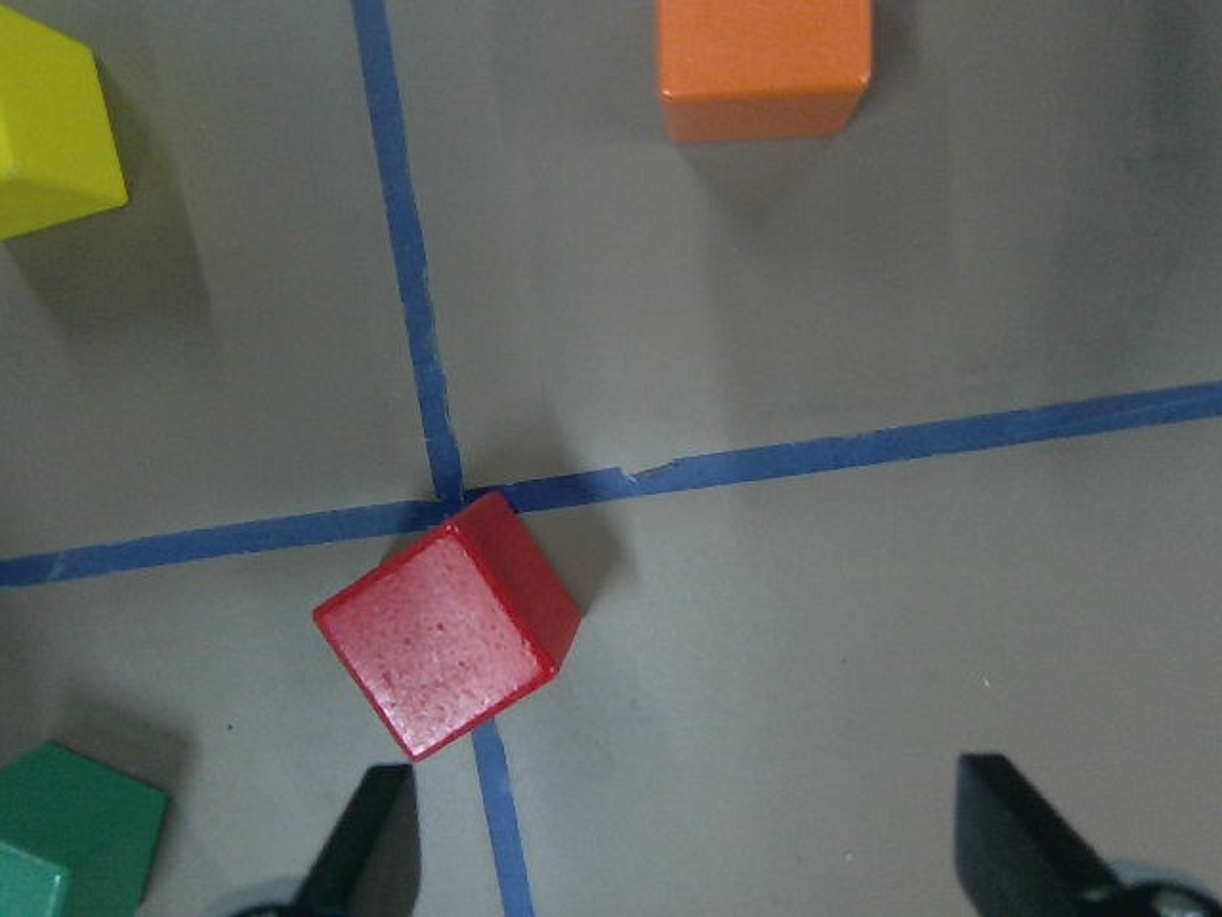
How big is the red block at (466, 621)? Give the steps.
Real span ≈ 6.3 cm
Edge pixels: (363, 690), (549, 566)
Span in pixels = √((549 - 363)² + (690 - 566)²) = 224 px
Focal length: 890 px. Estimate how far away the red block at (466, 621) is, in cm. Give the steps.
Distance from the camera = focal length × real span / span in pixels = 890 × 6.3 / 224 = 25.0 cm
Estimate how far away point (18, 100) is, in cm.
23.2
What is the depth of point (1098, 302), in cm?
24.9
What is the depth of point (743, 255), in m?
0.26
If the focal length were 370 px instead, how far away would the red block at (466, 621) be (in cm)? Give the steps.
Distance from the camera = focal length × real span / span in pixels = 370 × 6.3 / 224 = 10.4 cm
